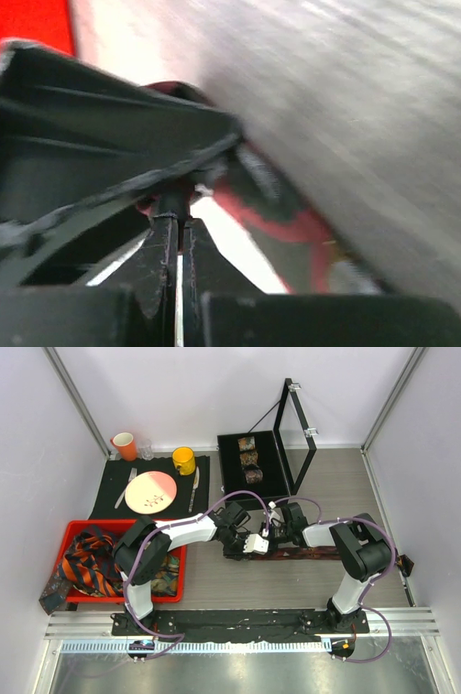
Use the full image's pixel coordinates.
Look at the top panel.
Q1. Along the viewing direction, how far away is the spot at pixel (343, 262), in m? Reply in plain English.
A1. Along the camera's viewing axis, the spot at pixel (343, 262) is 0.125 meters out.

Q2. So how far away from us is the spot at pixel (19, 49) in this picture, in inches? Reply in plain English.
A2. Looking through the camera, the spot at pixel (19, 49) is about 5.1 inches away.

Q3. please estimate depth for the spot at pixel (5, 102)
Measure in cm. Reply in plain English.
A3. The spot at pixel (5, 102) appears at a camera distance of 12.2 centimeters.

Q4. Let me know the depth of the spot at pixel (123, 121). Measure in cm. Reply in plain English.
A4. The estimated depth of the spot at pixel (123, 121) from the camera is 14.3 centimeters.

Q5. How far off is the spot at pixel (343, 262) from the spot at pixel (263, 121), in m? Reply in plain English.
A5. The spot at pixel (263, 121) and the spot at pixel (343, 262) are 0.052 meters apart.

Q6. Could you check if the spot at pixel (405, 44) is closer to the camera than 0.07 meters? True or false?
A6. False.

